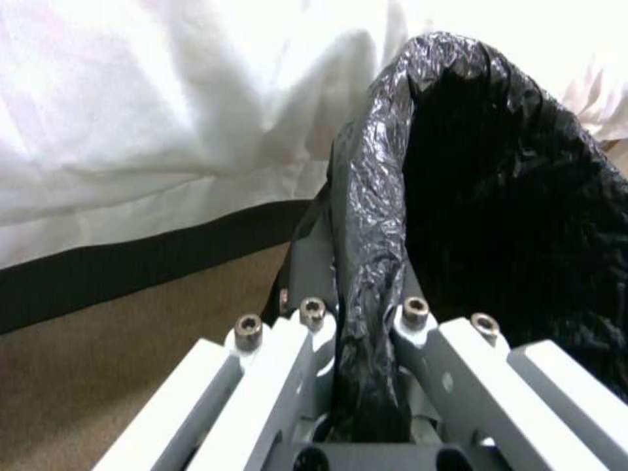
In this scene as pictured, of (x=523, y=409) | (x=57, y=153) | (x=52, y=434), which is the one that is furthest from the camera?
(x=52, y=434)

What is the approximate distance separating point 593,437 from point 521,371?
1.7 cm

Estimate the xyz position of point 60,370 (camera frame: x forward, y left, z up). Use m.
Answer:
(0.396, 0.316, -0.130)

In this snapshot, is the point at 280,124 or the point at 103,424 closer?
the point at 280,124

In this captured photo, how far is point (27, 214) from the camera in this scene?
13.6cm

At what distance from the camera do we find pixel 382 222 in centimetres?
10.6

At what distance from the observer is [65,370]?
1.306ft

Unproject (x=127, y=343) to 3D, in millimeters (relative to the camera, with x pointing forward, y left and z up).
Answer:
(448, 261, -117)

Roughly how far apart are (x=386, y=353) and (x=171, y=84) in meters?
0.103

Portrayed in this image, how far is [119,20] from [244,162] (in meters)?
0.089

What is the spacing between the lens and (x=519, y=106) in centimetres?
15.9

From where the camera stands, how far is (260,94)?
143 mm

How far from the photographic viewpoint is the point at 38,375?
38.3 centimetres

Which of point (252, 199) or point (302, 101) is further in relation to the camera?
point (252, 199)

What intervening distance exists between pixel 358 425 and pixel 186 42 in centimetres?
10.9

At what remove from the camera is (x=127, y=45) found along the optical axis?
10.1 cm

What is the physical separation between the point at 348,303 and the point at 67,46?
10.0 cm

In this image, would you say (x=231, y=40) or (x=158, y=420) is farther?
(x=231, y=40)

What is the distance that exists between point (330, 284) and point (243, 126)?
8.0cm

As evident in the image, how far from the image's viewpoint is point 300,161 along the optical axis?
22.8 cm

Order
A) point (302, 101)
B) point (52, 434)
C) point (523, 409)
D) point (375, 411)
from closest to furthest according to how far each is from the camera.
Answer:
point (523, 409), point (375, 411), point (302, 101), point (52, 434)

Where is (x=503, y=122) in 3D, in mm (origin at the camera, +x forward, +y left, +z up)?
(163, -98, 43)

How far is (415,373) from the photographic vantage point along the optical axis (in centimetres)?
9.3
